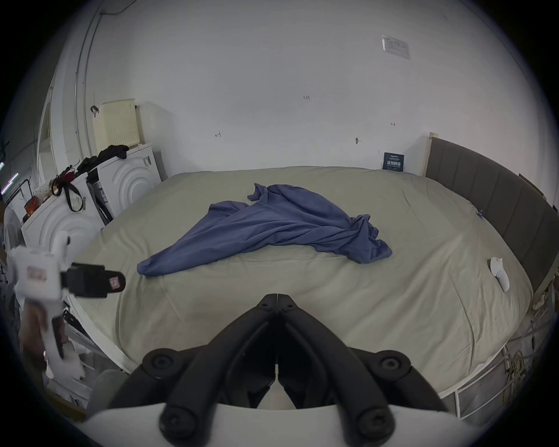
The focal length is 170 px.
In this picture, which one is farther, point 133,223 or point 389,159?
point 389,159

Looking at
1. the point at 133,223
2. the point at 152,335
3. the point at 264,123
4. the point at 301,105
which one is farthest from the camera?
the point at 264,123

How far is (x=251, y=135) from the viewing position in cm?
103.6

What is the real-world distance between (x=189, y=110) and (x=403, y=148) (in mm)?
1627

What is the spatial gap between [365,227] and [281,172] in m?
0.713

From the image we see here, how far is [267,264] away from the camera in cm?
36.8

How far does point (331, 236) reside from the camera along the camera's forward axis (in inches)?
14.63

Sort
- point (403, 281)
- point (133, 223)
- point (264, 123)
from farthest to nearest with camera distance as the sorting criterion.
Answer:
point (264, 123), point (133, 223), point (403, 281)

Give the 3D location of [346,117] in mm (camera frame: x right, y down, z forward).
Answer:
(438, -698, 886)

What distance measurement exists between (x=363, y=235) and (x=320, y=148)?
896mm

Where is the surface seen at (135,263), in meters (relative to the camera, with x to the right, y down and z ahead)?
(-0.444, 0.121, 0.372)

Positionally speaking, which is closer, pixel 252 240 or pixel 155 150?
pixel 252 240

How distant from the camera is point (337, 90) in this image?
2.594ft

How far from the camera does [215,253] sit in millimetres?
387

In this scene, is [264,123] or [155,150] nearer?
[264,123]

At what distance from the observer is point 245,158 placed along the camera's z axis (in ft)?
3.726

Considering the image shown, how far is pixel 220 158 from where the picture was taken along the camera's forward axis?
1.151 meters

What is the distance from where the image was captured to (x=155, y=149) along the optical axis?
114.1 centimetres

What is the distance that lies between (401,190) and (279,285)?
29.23 inches

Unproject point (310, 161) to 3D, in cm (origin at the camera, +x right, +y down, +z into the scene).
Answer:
(21.5, -43.3, 109.1)

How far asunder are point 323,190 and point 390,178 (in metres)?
0.486

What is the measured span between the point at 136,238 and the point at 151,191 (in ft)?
1.983

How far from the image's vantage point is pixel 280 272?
0.347m
